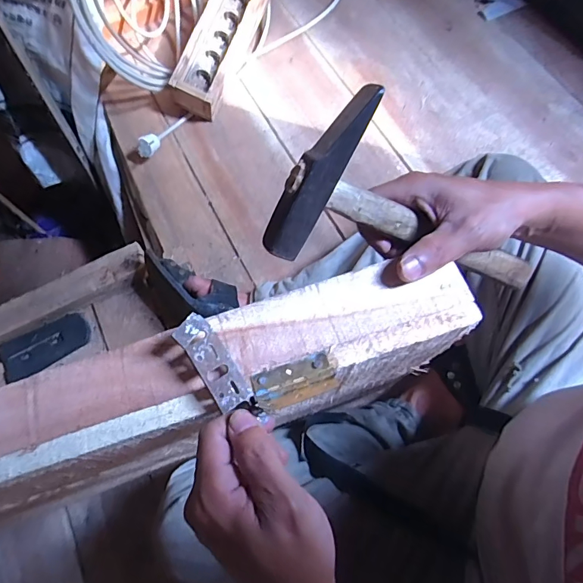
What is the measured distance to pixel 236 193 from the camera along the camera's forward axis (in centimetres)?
77.4

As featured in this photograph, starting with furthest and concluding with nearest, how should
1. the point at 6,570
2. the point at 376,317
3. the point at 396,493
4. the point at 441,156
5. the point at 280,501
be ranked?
the point at 441,156
the point at 6,570
the point at 396,493
the point at 376,317
the point at 280,501

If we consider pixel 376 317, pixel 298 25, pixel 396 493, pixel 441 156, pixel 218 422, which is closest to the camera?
pixel 218 422

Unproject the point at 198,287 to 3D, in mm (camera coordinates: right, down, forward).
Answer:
(-144, -7, 638)

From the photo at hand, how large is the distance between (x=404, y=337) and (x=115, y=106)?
83.8 centimetres

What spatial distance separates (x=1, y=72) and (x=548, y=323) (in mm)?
1017

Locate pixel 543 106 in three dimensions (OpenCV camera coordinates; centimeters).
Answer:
(46.0, -33.8, 77.7)

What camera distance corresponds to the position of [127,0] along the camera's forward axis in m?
0.856

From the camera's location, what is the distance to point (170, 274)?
2.025 ft

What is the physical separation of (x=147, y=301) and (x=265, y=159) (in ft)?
1.124

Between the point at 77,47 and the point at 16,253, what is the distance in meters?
0.577

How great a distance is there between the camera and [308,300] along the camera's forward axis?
0.939ft

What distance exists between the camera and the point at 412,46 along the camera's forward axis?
2.755 ft

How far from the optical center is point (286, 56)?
0.852 meters

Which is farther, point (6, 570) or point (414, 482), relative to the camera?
point (6, 570)

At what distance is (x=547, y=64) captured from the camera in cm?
80.6

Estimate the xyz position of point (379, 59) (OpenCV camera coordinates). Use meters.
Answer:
(0.174, -0.464, 0.834)

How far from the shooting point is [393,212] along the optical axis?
298 millimetres

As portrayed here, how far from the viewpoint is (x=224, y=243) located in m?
0.748

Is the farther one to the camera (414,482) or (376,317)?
(414,482)

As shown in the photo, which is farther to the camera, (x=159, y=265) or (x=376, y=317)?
(x=159, y=265)

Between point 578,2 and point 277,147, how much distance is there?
0.656m

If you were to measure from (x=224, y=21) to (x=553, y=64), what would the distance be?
63.5 centimetres
